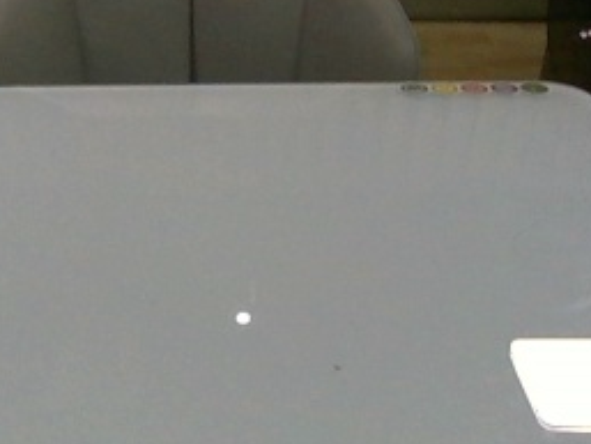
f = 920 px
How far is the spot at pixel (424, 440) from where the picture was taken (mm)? ~486 mm.
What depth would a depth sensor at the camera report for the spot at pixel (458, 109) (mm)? ~870 mm.
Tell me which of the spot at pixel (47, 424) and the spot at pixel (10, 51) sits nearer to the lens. The spot at pixel (47, 424).
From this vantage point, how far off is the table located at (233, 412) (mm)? ~491 mm.
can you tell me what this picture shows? a mostly bare grey table with a small white spot, a bright white flat shape at the right and a row of little coloured ovals along the far edge, with a greyish seat back behind it.
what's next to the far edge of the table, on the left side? a greyish seat back is next to the far edge of the table.
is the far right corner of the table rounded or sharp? rounded
